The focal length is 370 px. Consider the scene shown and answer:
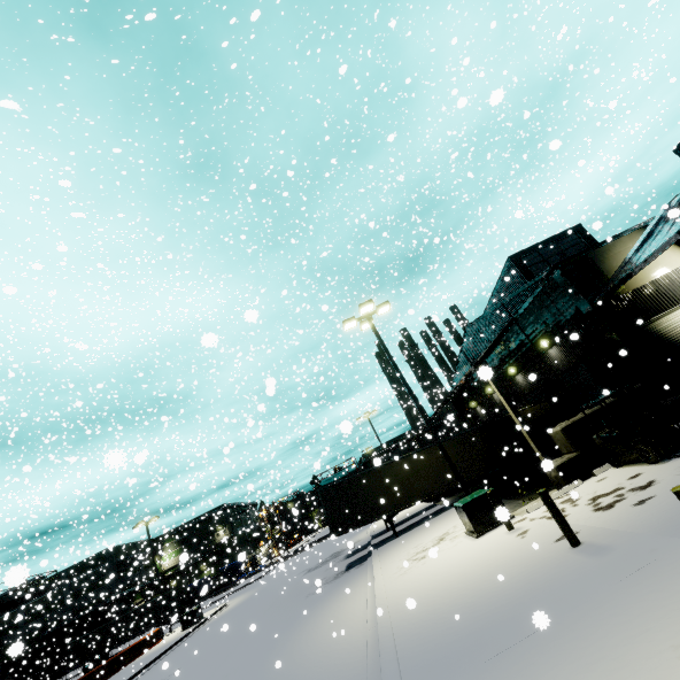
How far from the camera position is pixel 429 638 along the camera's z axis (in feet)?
22.8

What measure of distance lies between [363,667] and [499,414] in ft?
85.7

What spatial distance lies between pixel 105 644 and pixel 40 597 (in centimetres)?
4995

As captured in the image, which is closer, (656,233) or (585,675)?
(585,675)

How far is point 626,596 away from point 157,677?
22843 mm

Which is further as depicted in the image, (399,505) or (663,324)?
(399,505)

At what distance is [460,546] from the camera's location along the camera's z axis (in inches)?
482

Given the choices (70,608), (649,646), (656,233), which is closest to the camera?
(649,646)

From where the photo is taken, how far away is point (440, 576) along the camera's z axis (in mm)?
10206

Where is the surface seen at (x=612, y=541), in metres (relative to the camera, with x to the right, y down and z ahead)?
(5.19, 3.84, 6.96)

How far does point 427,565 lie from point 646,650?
882cm

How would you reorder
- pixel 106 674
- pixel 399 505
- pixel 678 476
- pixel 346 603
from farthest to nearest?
pixel 106 674
pixel 399 505
pixel 346 603
pixel 678 476

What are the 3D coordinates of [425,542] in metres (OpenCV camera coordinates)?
(3.65, 8.63, 15.57)

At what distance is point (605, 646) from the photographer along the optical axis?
4.40m

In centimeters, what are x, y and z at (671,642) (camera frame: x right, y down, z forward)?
(359, 328, 396)

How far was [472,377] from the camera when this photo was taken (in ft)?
107

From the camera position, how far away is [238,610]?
2763 centimetres

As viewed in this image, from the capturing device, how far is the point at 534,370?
23.1 meters

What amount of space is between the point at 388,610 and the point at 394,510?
12.1m

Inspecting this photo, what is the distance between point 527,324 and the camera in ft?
71.2

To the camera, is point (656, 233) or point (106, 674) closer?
point (656, 233)

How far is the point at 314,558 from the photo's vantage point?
3670cm

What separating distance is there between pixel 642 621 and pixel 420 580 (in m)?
7.31
